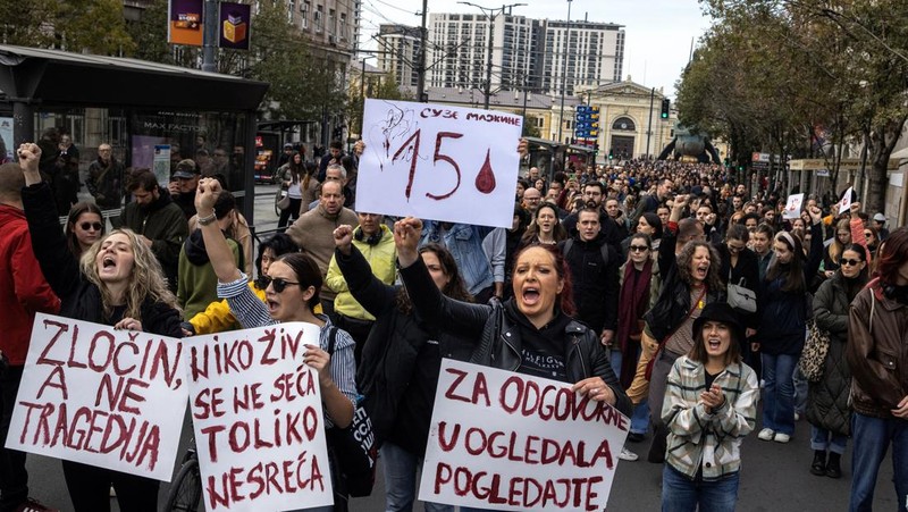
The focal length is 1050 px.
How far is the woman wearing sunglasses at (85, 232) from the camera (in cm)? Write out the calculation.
Edge pixels: (79, 202), (79, 258)
True span ≈ 29.7 cm
Span in pixels = 258 - 202 = 56 px
Distance = focal length · true span / span in pixels = 1050 · 29.7 / 56 = 556.9 cm
